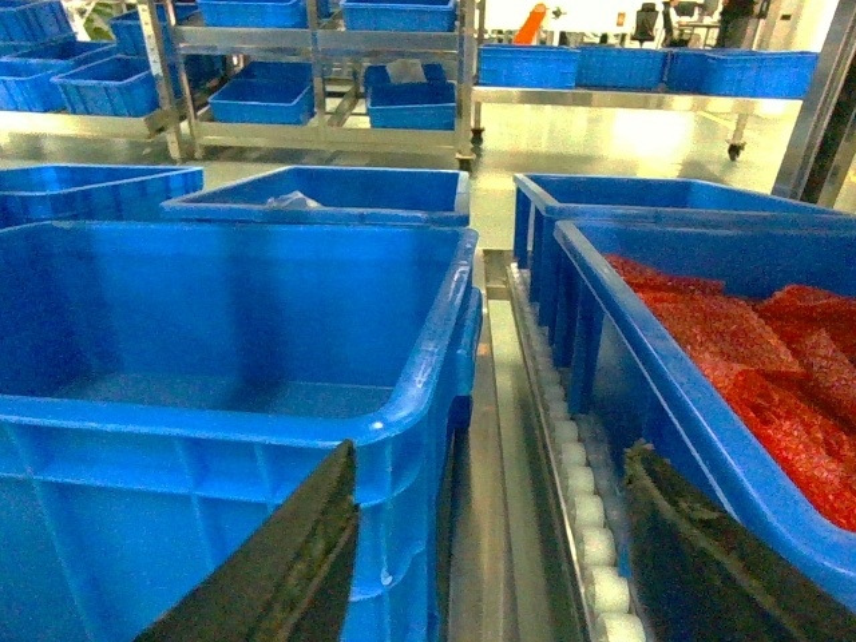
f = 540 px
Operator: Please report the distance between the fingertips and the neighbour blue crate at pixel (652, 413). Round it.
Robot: 8 inches.
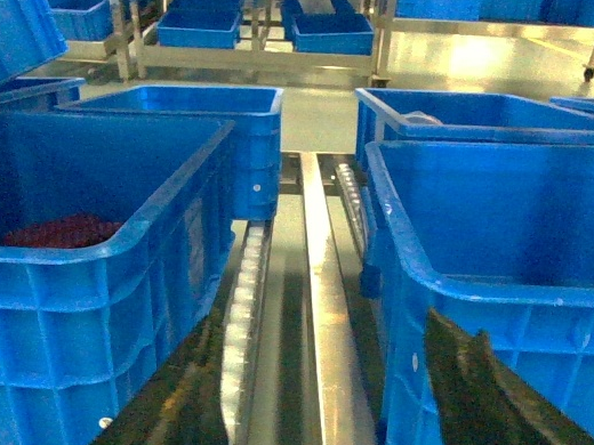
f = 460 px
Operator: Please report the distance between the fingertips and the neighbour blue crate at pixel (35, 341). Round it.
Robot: 8 inches.
